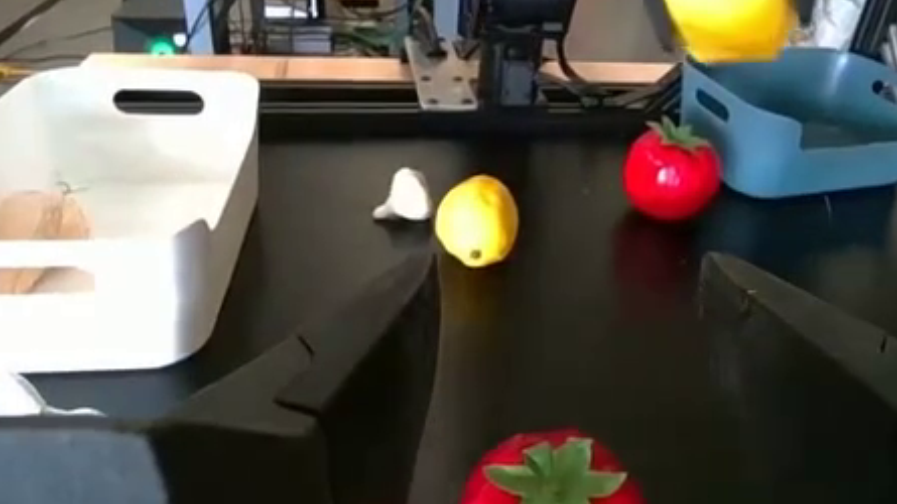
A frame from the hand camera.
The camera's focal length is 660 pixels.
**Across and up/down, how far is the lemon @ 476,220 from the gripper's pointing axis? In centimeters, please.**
3.6 left, 10.7 down

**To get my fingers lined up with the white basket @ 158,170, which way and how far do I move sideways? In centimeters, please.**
26.1 left

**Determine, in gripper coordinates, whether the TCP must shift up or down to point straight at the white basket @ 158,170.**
down

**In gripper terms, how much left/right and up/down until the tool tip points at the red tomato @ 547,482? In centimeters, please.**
0.1 left, 11.6 down

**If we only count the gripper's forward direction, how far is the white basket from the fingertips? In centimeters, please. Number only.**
32.7

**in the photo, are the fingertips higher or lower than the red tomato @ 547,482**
higher

